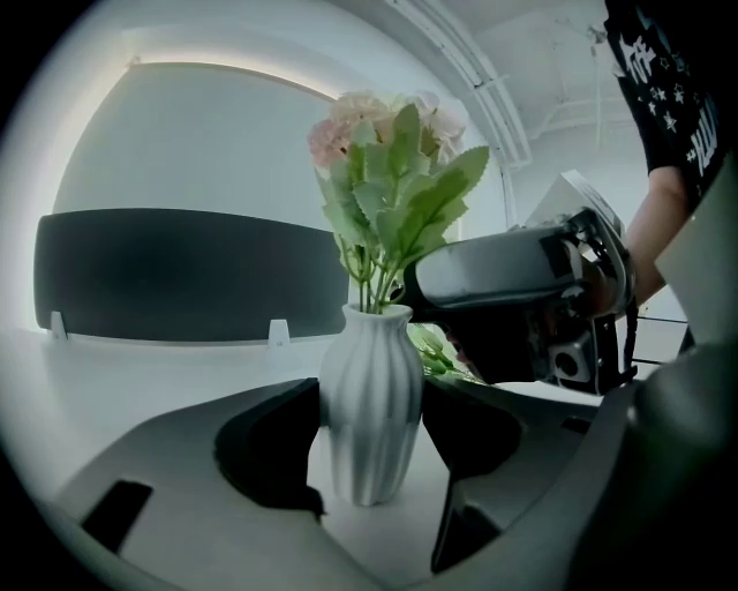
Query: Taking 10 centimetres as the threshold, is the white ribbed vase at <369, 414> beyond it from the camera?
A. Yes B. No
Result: B
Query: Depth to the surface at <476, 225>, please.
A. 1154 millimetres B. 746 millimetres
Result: A
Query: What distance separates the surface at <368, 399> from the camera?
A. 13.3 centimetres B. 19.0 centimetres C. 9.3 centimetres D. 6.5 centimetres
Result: D
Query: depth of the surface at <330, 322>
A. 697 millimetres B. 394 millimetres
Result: B
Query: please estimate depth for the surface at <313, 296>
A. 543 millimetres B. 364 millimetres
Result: B
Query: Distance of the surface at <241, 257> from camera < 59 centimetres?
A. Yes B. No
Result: A
